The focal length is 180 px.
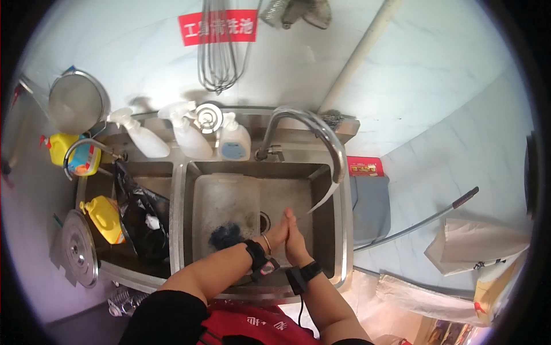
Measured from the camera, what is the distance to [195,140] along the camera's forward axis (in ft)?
1.581

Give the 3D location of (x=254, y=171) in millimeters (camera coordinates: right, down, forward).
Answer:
(-59, -17, 720)

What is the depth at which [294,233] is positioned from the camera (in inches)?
16.39

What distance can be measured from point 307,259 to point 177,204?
421 mm

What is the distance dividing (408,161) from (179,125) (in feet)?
3.372

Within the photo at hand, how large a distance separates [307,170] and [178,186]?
0.527 m

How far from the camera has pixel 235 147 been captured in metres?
0.475

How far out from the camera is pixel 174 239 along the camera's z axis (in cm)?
47.9

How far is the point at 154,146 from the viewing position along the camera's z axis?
1.521 ft

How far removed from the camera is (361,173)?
3.016 feet

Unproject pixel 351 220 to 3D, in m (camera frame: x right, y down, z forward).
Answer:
(0.287, 0.156, 0.559)

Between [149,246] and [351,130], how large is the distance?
0.928 m

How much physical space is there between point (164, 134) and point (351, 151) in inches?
34.55

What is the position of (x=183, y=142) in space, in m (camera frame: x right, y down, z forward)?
(-0.250, -0.098, 0.467)

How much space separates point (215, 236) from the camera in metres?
0.685

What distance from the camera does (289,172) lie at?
2.466ft

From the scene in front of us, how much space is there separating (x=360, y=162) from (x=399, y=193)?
0.308 metres

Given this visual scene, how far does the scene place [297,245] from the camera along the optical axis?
40.6cm
